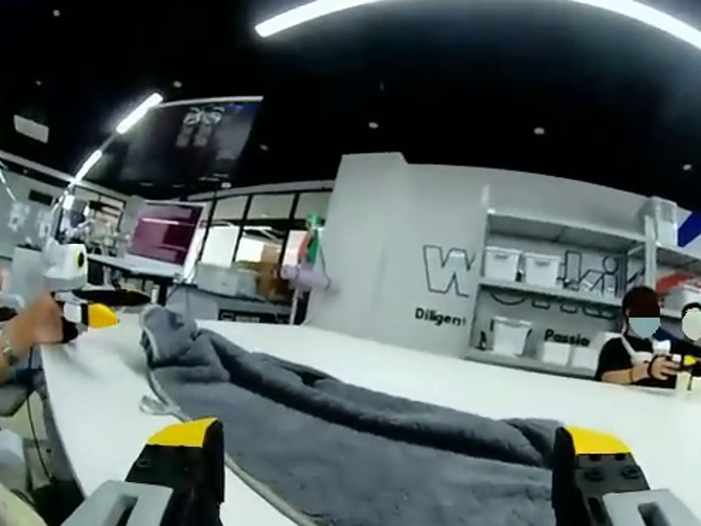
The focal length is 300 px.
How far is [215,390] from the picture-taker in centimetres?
31.9

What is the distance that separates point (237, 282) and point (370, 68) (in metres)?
2.229

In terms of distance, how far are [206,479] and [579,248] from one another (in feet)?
10.399

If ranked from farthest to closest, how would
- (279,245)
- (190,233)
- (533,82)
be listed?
(279,245) > (533,82) > (190,233)

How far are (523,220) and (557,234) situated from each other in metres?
0.431

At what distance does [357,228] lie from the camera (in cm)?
320.2

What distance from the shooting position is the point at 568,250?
2340 mm

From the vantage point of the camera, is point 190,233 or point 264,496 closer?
point 264,496

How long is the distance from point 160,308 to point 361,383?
36.7cm

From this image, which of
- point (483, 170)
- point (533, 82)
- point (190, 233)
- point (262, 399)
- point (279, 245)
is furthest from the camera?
point (279, 245)

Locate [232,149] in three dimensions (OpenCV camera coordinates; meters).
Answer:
(-0.391, -0.376, 0.886)

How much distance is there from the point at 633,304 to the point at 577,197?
191.0 centimetres

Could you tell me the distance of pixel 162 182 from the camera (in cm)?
89.5

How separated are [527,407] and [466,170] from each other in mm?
2985

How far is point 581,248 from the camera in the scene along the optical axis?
2284 mm

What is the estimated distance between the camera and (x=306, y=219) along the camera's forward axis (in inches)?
173.42

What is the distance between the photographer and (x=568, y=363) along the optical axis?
1.740 meters

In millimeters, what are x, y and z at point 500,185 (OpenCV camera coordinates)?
(1541, -853, 2793)

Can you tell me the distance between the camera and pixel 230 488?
0.150 m

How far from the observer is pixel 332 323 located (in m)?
3.090

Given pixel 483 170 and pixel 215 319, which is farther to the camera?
pixel 483 170

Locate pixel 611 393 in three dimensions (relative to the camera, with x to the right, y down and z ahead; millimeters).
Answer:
(779, 377, 582)

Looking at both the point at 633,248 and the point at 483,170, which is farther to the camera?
the point at 483,170
